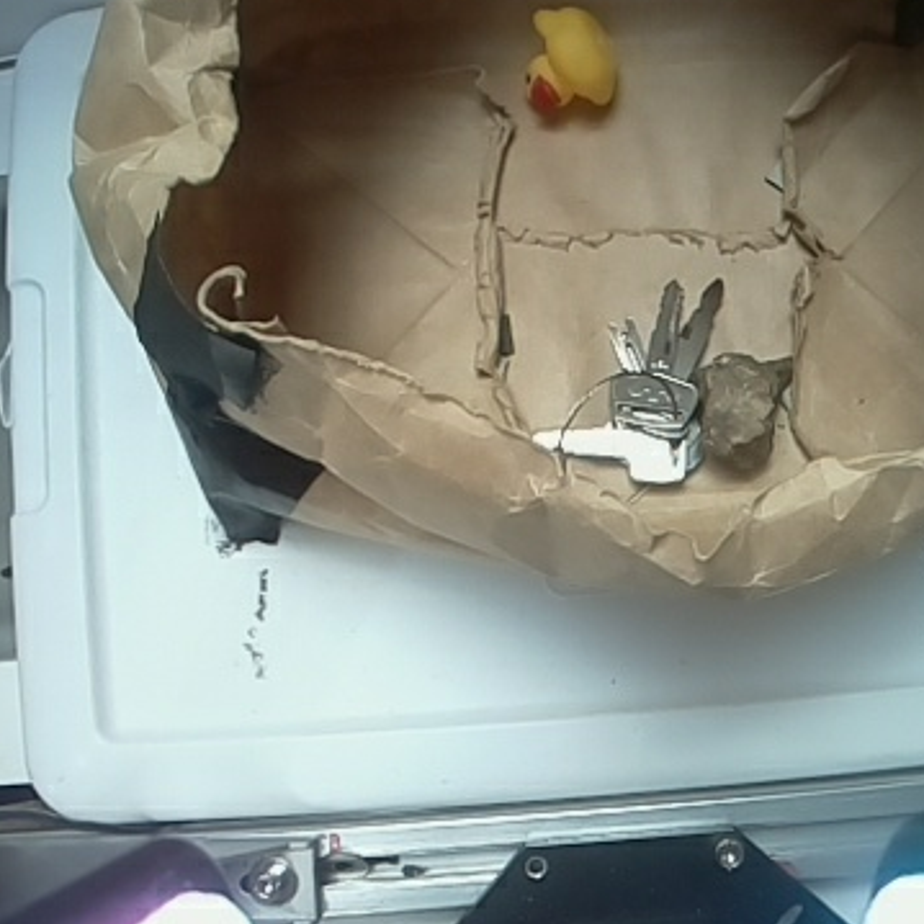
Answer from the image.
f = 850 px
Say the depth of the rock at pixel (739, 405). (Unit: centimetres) 26.1 centimetres.
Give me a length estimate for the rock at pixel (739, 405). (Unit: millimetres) 38 millimetres.
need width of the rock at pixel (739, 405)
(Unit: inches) 0.9 inches.
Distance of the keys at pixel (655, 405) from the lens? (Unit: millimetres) 280 millimetres.
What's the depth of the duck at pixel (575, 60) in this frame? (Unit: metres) 0.272 metres.
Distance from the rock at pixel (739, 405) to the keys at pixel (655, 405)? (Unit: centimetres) 3.1 centimetres.
